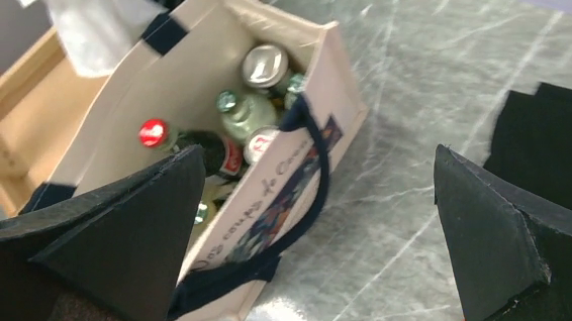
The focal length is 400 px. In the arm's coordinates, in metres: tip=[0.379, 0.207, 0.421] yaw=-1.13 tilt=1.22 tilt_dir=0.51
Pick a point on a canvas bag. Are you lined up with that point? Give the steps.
Canvas bag: at (187, 57)
Where the gripper would land, going straight down: (387, 217)
Gap right in the picture ≈ -0.191 m
Gap up in the picture ≈ 0.153 m
Picture right, in the arm's axes = (cos(yaw), sin(yaw)) = (cos(-1.13), sin(-1.13)) = (0.427, -0.904)
Picture up, in the arm's axes = (-sin(yaw), cos(yaw)) = (0.904, 0.427)
Move = gap right · picture right + gap up · picture up = -0.191 · (0.427, -0.904) + 0.153 · (0.904, 0.427) = (0.057, 0.238) m
Target = tip + move = (0.379, 0.207) + (0.057, 0.238) = (0.436, 0.445) m
Distance to move = √(0.057² + 0.238²) = 0.245 m
Lined up (within 0.02 m)? 0.245 ≥ 0.02, so no
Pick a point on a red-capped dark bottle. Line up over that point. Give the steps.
Red-capped dark bottle: at (223, 156)
Where the gripper would land, going straight down: (387, 217)
Gap right in the picture ≈ -0.170 m
Gap up in the picture ≈ 0.058 m
Picture right, in the arm's axes = (cos(yaw), sin(yaw)) = (cos(-1.13), sin(-1.13)) = (0.427, -0.904)
Picture up, in the arm's axes = (-sin(yaw), cos(yaw)) = (0.904, 0.427)
Move = gap right · picture right + gap up · picture up = -0.170 · (0.427, -0.904) + 0.058 · (0.904, 0.427) = (-0.020, 0.178) m
Target = tip + move = (0.379, 0.207) + (-0.020, 0.178) = (0.359, 0.385) m
Distance to move = √((-0.020)² + 0.178²) = 0.179 m
Lined up before the move (within 0.02 m)? 0.179 ≥ 0.02, so no
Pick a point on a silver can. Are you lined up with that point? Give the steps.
Silver can: at (266, 64)
Where the gripper would land, going straight down: (387, 217)
Gap right in the picture ≈ -0.125 m
Gap up in the picture ≈ 0.165 m
Picture right, in the arm's axes = (cos(yaw), sin(yaw)) = (cos(-1.13), sin(-1.13)) = (0.427, -0.904)
Picture up, in the arm's axes = (-sin(yaw), cos(yaw)) = (0.904, 0.427)
Move = gap right · picture right + gap up · picture up = -0.125 · (0.427, -0.904) + 0.165 · (0.904, 0.427) = (0.096, 0.183) m
Target = tip + move = (0.379, 0.207) + (0.096, 0.183) = (0.475, 0.390) m
Distance to move = √(0.096² + 0.183²) = 0.207 m
Lined up (within 0.02 m)? 0.207 ≥ 0.02, so no
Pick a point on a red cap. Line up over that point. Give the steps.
Red cap: at (154, 131)
Where the gripper would land, going straight down: (387, 217)
Gap right in the picture ≈ -0.191 m
Gap up in the picture ≈ 0.061 m
Picture right, in the arm's axes = (cos(yaw), sin(yaw)) = (cos(-1.13), sin(-1.13)) = (0.427, -0.904)
Picture up, in the arm's axes = (-sin(yaw), cos(yaw)) = (0.904, 0.427)
Move = gap right · picture right + gap up · picture up = -0.191 · (0.427, -0.904) + 0.061 · (0.904, 0.427) = (-0.026, 0.199) m
Target = tip + move = (0.379, 0.207) + (-0.026, 0.199) = (0.353, 0.406) m
Distance to move = √((-0.026)² + 0.199²) = 0.201 m
Lined up before the move (within 0.02 m)? 0.201 ≥ 0.02, so no
